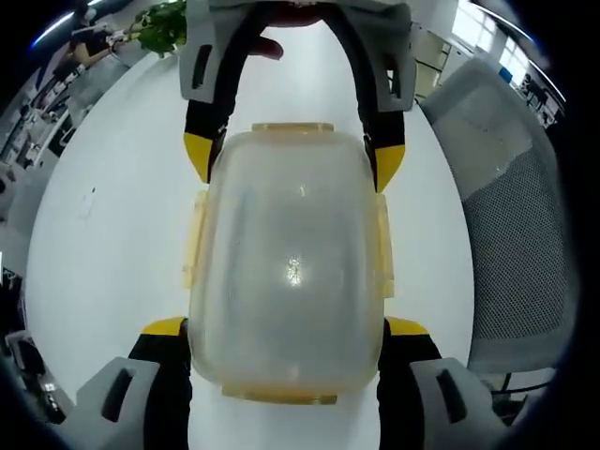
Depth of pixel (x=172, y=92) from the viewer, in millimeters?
Maybe 315 millimeters.
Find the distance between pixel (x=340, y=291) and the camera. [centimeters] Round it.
It's about 10 centimeters away.
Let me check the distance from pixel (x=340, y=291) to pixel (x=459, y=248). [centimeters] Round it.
It comes to 17 centimeters.
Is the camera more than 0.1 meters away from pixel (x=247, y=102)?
yep
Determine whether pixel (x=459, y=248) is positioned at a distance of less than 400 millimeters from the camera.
yep
